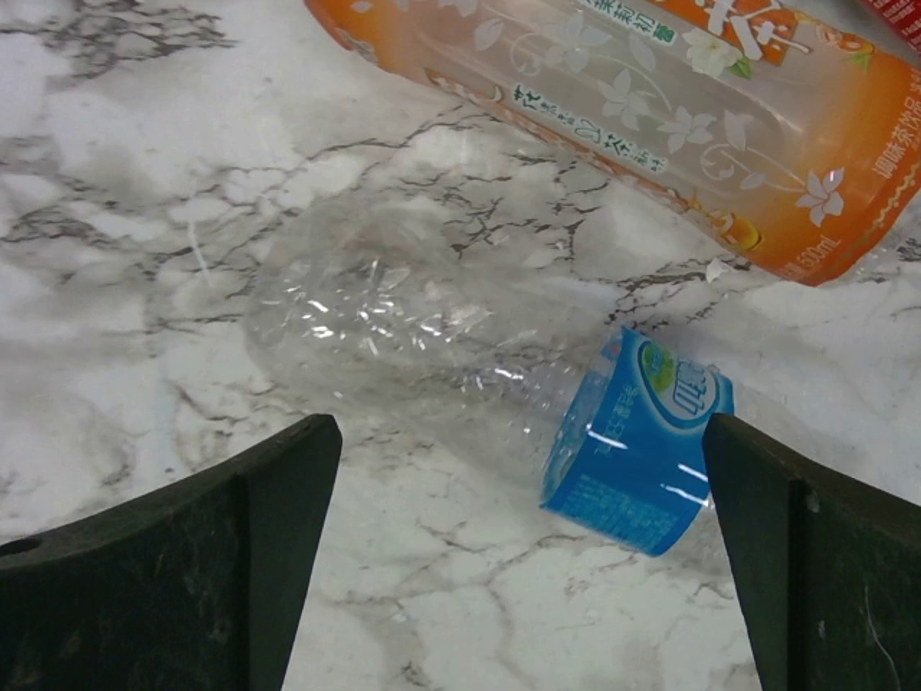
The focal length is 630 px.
If this photo were flipped left-to-right, on which side would the blue label at 636,449 appear, right or left? Answer: left
Suppose the image is mirrored so that its left and right trade places. Is the orange bottle at 679,102 then on the right or left side? Answer: left
If the photo were read like a map with north at the top, which of the blue label at 636,449 or the orange bottle at 679,102 would be further south? Answer: the blue label
